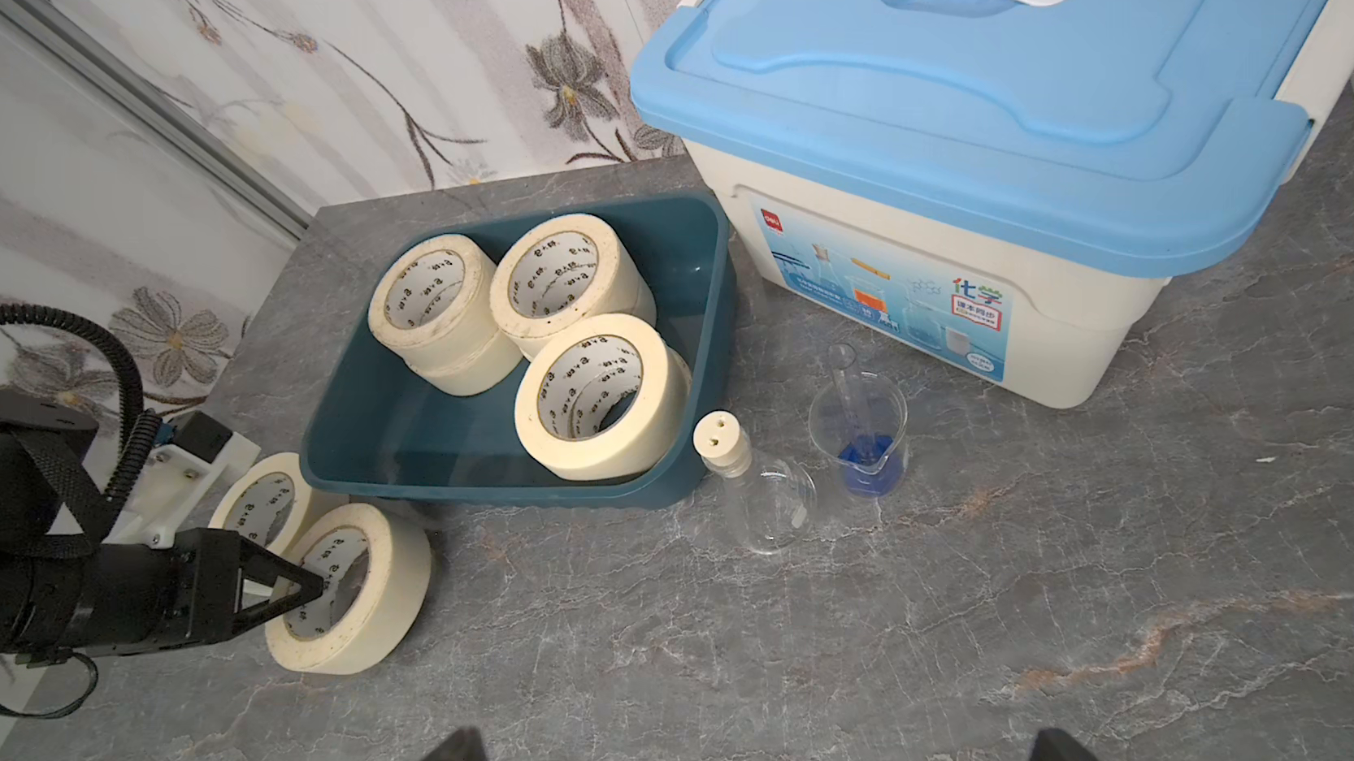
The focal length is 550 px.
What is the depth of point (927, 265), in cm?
30.6
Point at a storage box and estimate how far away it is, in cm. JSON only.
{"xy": [971, 163], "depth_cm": 23.2}
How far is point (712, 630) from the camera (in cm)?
36.9
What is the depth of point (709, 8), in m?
0.330
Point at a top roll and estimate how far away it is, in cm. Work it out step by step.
Location: (565, 278)
Edges: (490, 304), (632, 262)
Apparent size = √((632 − 490)² + (304 − 262)²) = 148 px
Physical size ≈ 12.2 cm
Distance from the camera = focal length × physical size / apparent size = 550 × 12.2 / 148 = 45.3 cm
